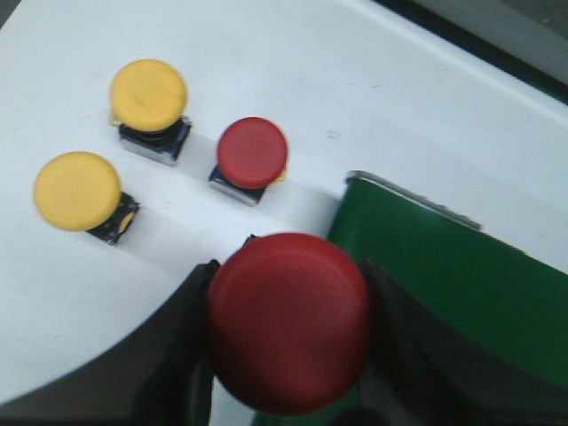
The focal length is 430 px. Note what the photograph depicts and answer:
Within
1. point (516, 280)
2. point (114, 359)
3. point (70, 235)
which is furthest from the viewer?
point (70, 235)

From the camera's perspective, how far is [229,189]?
0.27 meters

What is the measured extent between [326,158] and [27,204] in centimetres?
19.3

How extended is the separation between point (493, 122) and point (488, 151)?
2.6cm

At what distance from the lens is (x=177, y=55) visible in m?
0.30

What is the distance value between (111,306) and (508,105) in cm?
32.8

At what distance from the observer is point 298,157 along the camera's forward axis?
307 mm

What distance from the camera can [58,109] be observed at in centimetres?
28.0

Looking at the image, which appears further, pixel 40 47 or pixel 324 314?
pixel 40 47

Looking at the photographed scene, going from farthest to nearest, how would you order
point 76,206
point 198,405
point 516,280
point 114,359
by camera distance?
point 516,280 → point 76,206 → point 198,405 → point 114,359

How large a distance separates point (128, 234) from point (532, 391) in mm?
249

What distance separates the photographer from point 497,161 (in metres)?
0.34

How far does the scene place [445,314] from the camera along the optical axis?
0.23 m

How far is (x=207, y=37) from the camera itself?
0.31 m

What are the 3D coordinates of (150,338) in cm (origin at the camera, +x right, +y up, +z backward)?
(-2.5, -2.7, -8.1)

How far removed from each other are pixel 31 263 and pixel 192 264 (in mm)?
93

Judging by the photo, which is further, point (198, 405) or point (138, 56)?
point (138, 56)

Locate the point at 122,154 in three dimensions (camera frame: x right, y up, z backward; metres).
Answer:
(-0.105, 0.025, -0.282)

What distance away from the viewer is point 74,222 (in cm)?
20.0

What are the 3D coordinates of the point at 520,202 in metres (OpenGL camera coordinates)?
(0.180, -0.007, -0.336)

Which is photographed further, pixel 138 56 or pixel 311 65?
pixel 311 65

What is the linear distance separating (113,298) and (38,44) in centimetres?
17.1

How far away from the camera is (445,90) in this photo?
342 mm
